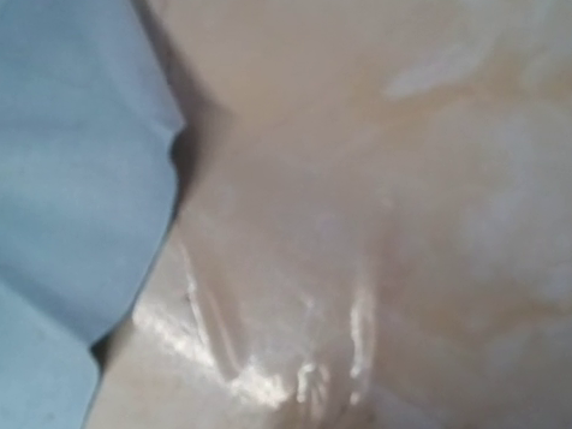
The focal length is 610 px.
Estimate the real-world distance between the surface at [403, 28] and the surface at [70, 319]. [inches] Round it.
About 4 inches
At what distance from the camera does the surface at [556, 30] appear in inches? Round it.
About 4 inches
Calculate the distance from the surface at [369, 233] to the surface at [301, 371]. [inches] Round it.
About 1 inch
